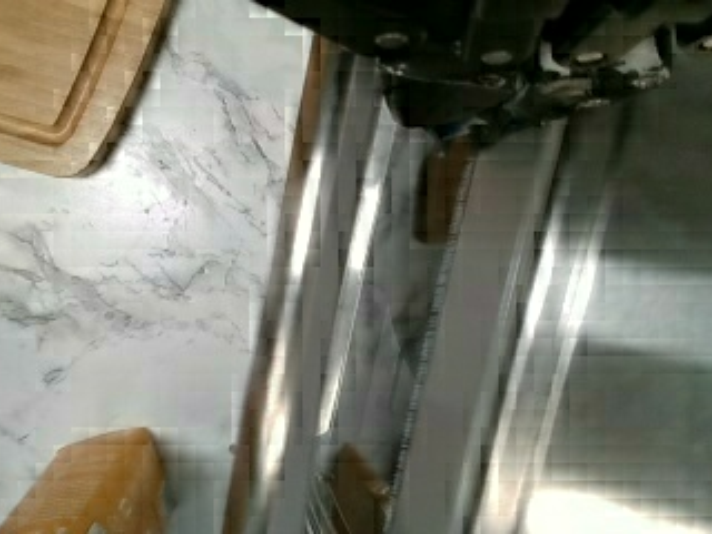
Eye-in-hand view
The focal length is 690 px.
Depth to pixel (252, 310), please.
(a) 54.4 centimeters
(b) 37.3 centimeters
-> b
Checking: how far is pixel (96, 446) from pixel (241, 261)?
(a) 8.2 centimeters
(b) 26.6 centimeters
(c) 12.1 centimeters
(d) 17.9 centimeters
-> c
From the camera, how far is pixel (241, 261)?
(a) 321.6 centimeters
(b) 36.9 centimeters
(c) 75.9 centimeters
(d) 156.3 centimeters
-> b
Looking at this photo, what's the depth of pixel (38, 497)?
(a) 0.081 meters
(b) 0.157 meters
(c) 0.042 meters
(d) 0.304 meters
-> d
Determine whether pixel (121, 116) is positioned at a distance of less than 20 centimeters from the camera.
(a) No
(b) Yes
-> a
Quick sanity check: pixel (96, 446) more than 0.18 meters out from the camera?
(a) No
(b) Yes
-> b
